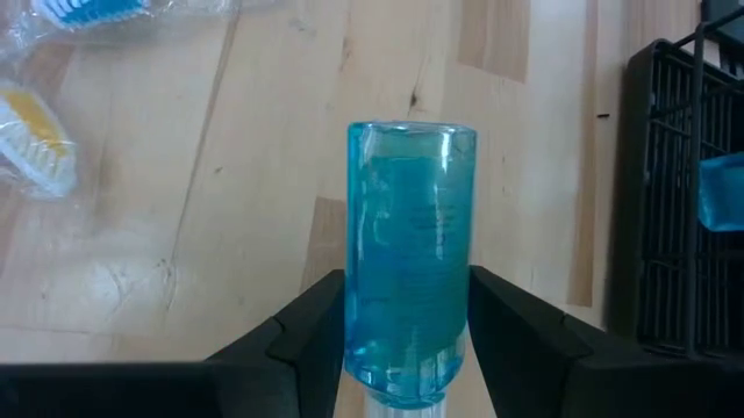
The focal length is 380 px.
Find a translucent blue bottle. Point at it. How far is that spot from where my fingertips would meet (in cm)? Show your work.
Where the fingertips would meet: pixel (409, 278), depth ≈ 11.0 cm
Translucent blue bottle: pixel (412, 157), depth ≈ 8.7 cm
Ahead = object depth − fingertip depth = 8.7 − 11.0 = -2.3 cm
Right of the fingertips ≈ -0.1 cm
Down from the fingertips ≈ -3.2 cm
Straight-line distance = √(ahead² + right² + down²) = √((-2.3)² + (-0.1)² + (-3.2)²) = 3.9 cm
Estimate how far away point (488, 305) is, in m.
0.087
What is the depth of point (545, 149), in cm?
17.7
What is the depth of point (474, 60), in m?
0.172
